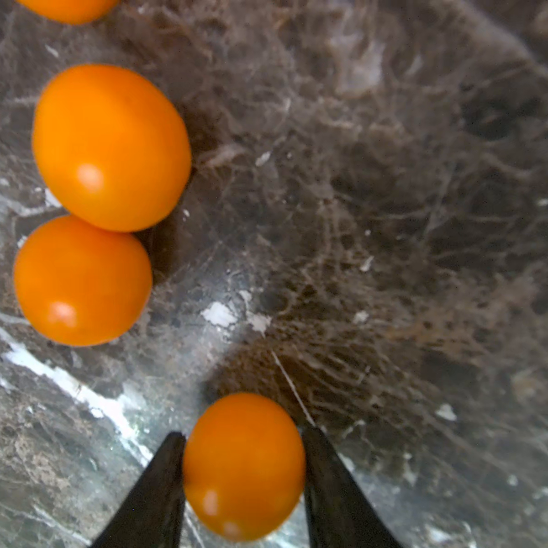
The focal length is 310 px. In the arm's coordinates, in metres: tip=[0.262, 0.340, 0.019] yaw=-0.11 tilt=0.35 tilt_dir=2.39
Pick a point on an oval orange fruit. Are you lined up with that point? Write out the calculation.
Oval orange fruit: pixel (243, 467)
Going straight down, the gripper lands at: (246, 448)
Error right in the image ≈ 0.005 m
Error up in the image ≈ 0.014 m (as if seen from straight overhead; perspective puts the point's pixel below the landing spot)
Image right, in the arm's axes = (cos(yaw), sin(yaw)) = (cos(-0.11), sin(-0.11)) = (0.994, -0.110)
Image up, in the arm's axes = (-sin(yaw), cos(yaw)) = (0.110, 0.994)
Move = error right × image right + error up × image up = 0.005 × (0.994, -0.110) + 0.014 × (0.110, 0.994) = (0.007, 0.013) m
Goal = tip + move = (0.262, 0.340) + (0.007, 0.013) = (0.269, 0.353) m
Length of the move = √(0.007² + 0.013²) = 0.015 m
Lined up (within 0.02 m)? 0.015 < 0.02, so yes
